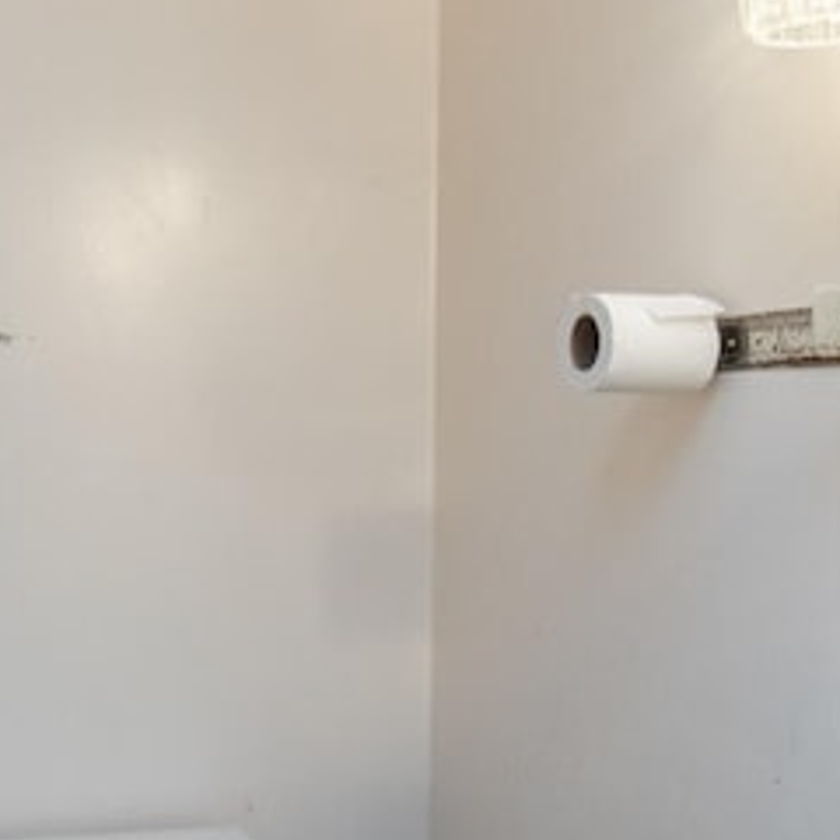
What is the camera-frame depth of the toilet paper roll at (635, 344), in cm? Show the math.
Opposite edges: (566, 342), (722, 345)
Physical span parallel to the image plane: about 12.9 cm
Span in pixels = sqrt((722 - 566)^2 + (345 - 342)^2) = 156 px
Focal length: about 1650 px
Depth = focal length * physical span / span in pixels = 1650 * 12.9 / 156 = 136.4 cm
